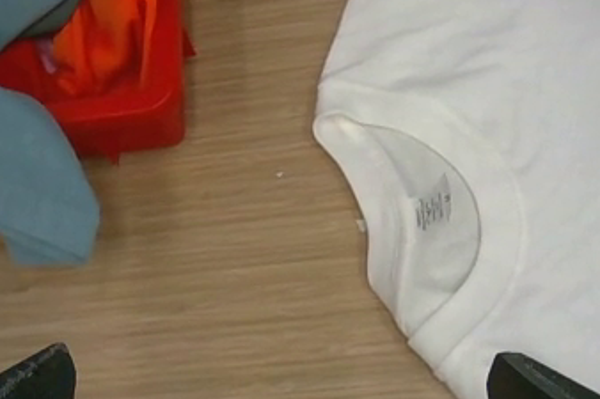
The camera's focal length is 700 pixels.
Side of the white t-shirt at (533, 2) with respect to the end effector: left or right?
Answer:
Right.
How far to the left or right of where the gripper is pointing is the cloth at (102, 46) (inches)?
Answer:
Close to 4.3 in left.
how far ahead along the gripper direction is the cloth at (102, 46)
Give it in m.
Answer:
I'd say 0.277 m.
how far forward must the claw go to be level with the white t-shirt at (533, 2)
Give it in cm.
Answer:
Around 32.6 cm forward.
